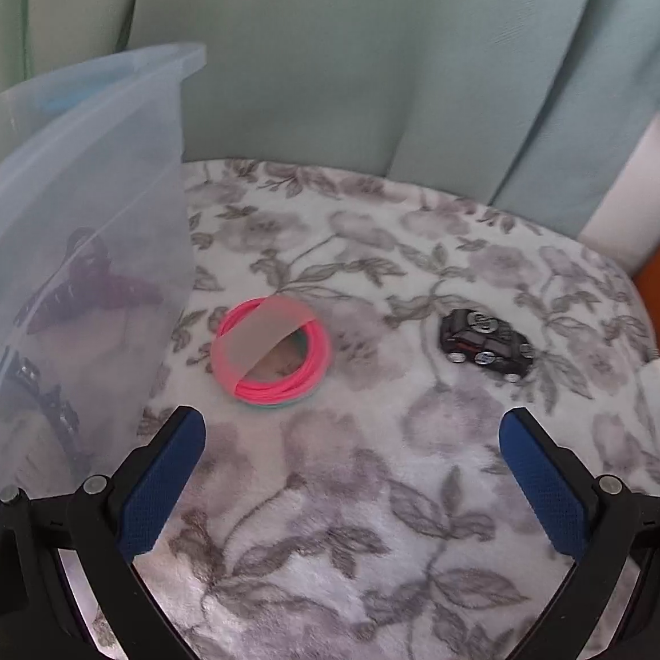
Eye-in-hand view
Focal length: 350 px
How wide is the black toy car seen at (486, 342) from the gripper's point of view (mm)? Answer: 34 mm
Is the floral blanket seen at (352, 488) nearer the camera than the purple hair clip seen at (91, 289), or is it the reverse? Answer: The purple hair clip
